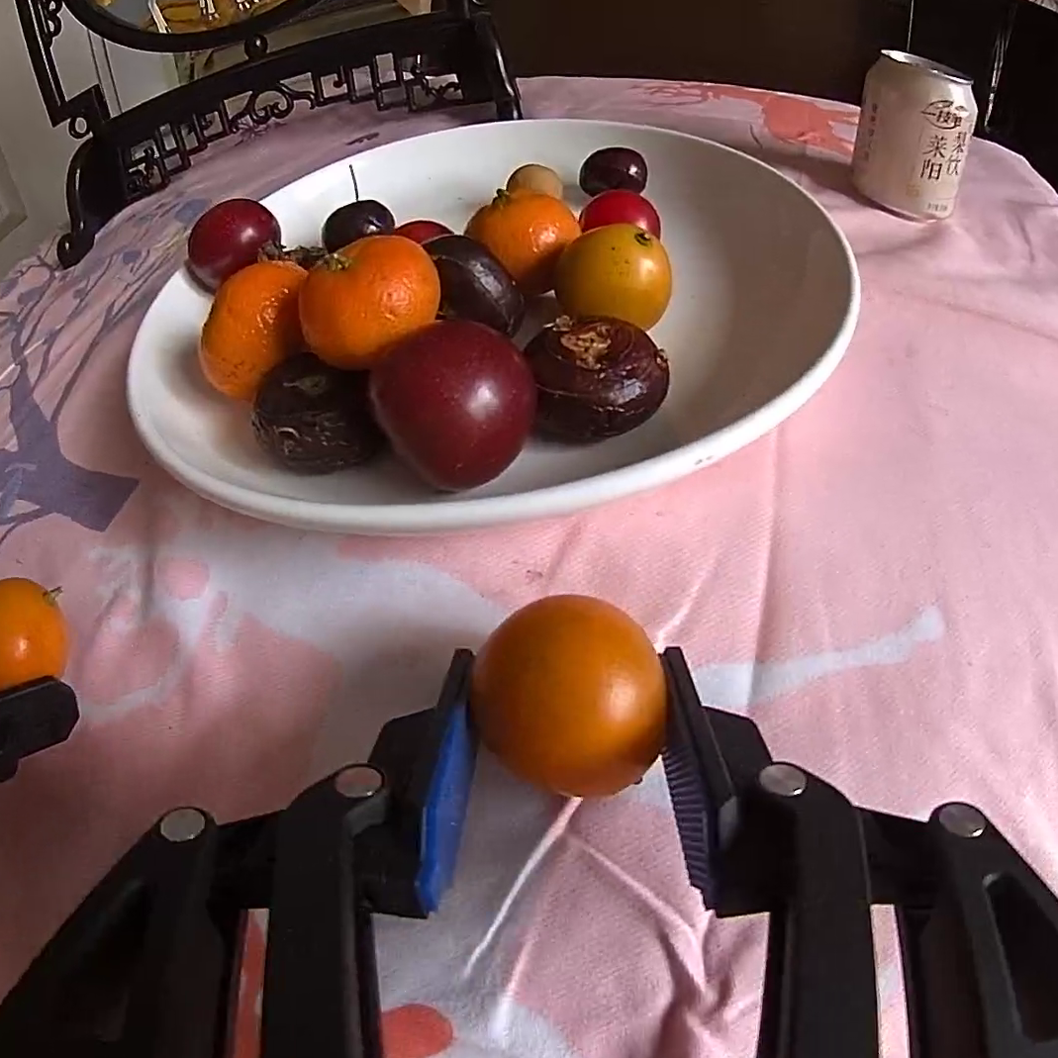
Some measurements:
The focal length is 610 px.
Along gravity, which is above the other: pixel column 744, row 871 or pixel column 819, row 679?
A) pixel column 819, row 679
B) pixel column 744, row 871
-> B) pixel column 744, row 871
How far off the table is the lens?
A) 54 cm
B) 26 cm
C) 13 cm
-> C) 13 cm
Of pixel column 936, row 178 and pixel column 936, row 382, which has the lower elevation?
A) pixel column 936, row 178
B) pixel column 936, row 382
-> B) pixel column 936, row 382
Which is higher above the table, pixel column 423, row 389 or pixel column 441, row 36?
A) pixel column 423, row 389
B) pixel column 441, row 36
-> B) pixel column 441, row 36
